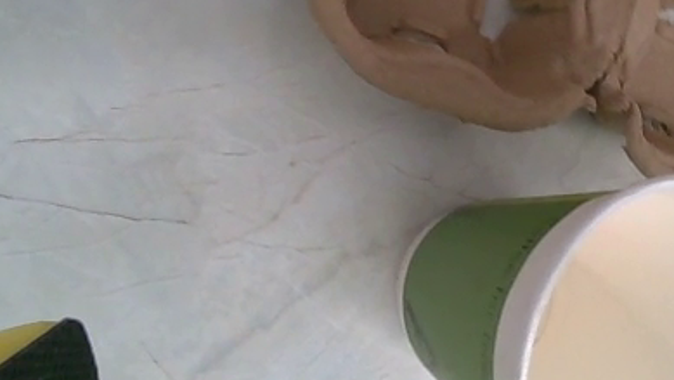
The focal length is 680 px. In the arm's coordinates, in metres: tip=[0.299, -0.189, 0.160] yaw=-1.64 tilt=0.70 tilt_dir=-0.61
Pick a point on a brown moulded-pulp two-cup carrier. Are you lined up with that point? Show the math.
Brown moulded-pulp two-cup carrier: pixel (569, 11)
Where the gripper would land, going straight down: (250, 262)
Error right in the picture ~ 0.097 m
Error up in the picture ~ 0.083 m
Picture right, in the arm's axes = (cos(yaw), sin(yaw)) = (cos(-1.64), sin(-1.64)) = (-0.069, -0.998)
Picture up, in the arm's axes = (-sin(yaw), cos(yaw)) = (0.998, -0.069)
Move = error right * picture right + error up * picture up = 0.097 * (-0.069, -0.998) + 0.083 * (0.998, -0.069) = (0.076, -0.103) m
New position = tip + move = (0.299, -0.189) + (0.076, -0.103) = (0.375, -0.292) m
Length of the move = sqrt(0.076**2 + (-0.103)**2) = 0.128 m
Lined up (within 0.02 m)? 0.128 >= 0.02, so no
